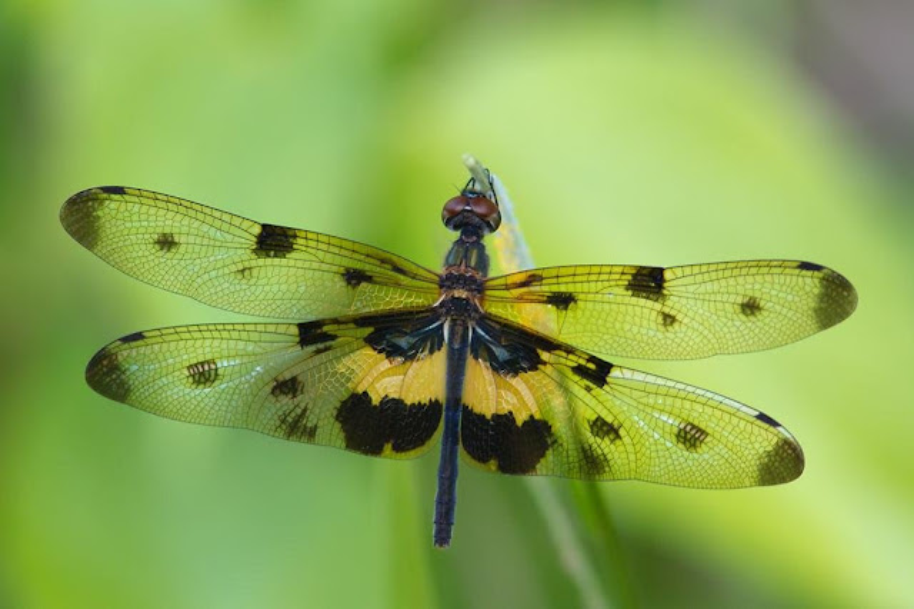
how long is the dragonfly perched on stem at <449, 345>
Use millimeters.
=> That's around 69 mm.
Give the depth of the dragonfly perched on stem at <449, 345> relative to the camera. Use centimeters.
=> Depth: 13.8 cm.
